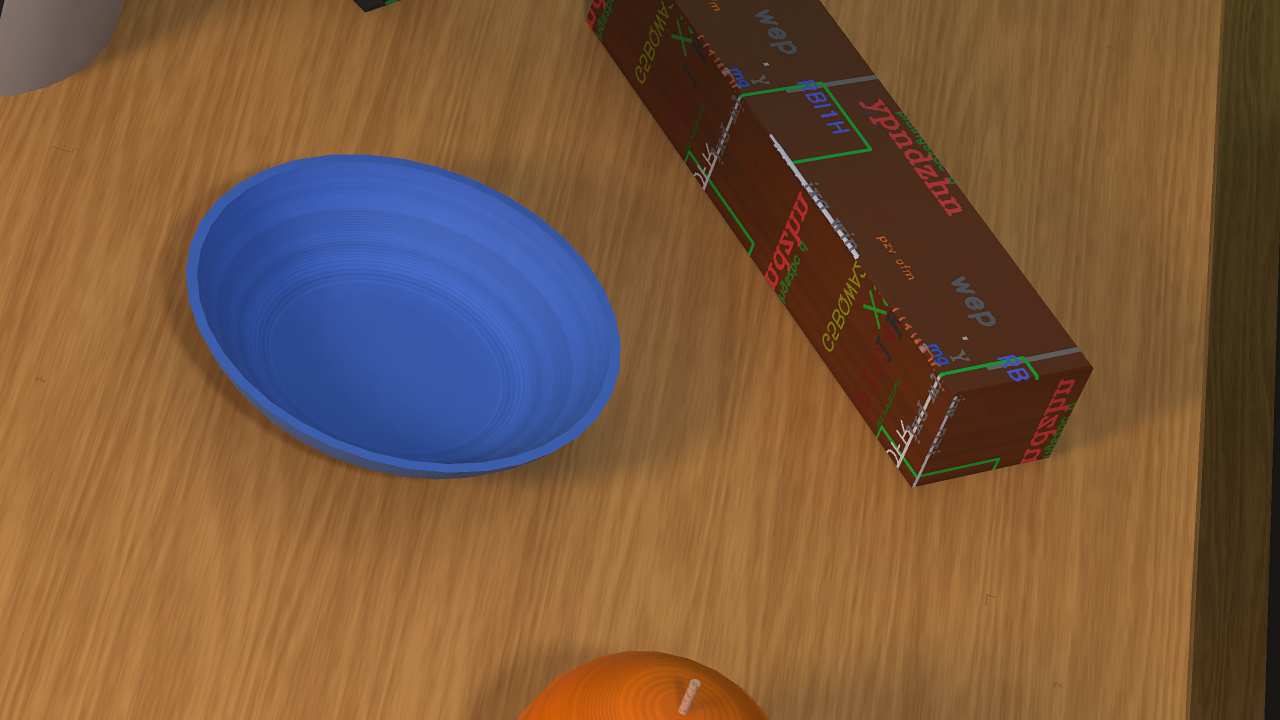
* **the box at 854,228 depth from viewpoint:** 120 centimetres
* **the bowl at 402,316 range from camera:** 118 centimetres
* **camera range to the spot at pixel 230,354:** 113 centimetres
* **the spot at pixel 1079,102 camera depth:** 134 centimetres
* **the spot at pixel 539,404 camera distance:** 116 centimetres
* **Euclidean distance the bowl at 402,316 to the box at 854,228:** 13 centimetres
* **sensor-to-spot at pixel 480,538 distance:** 113 centimetres
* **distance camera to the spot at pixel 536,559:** 113 centimetres
